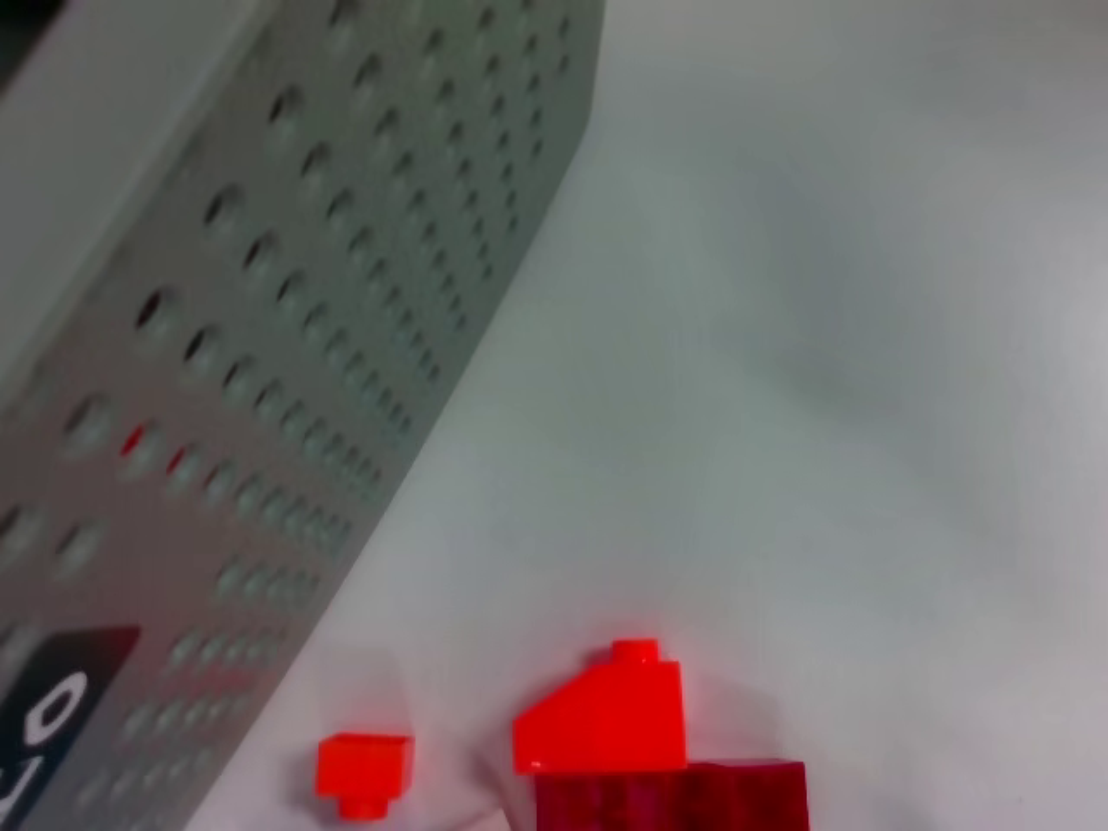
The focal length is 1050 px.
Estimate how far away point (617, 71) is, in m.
0.230
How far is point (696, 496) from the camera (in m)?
0.212
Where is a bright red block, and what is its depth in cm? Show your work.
Position in the image: (613, 719)
Edge pixels: (529, 709), (681, 704)
Apparent size = sqrt((681 - 529)^2 + (709 - 704)^2) = 152 px
True size: about 2.8 cm
Depth = focal length * true size / apparent size = 1050 * 2.8 / 152 = 19.3 cm
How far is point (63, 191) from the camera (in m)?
0.061
